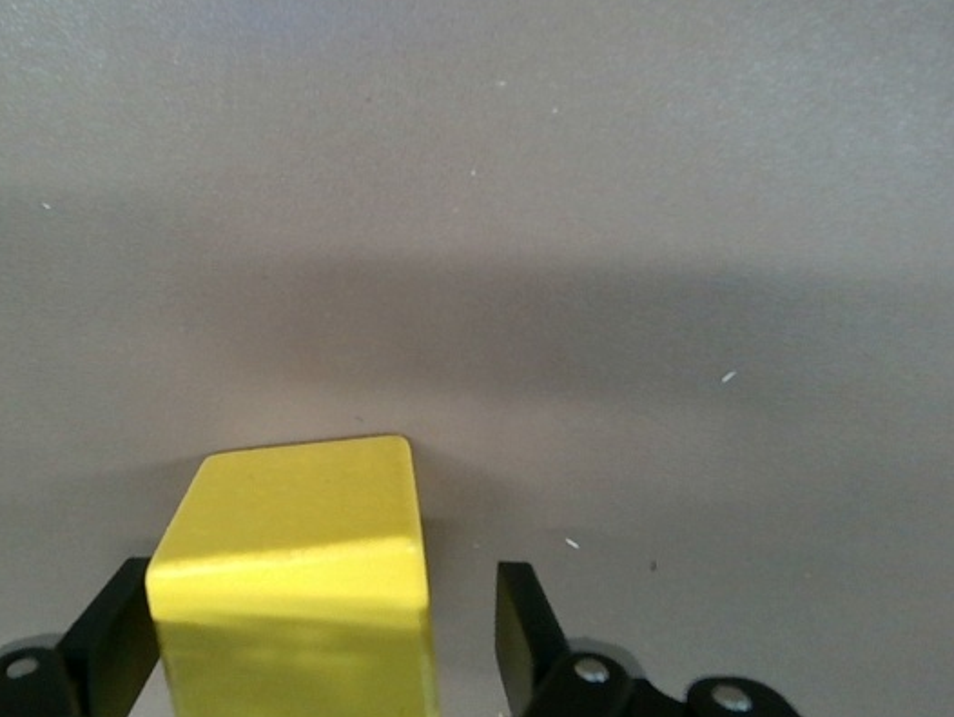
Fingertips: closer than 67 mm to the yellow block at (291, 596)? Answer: yes
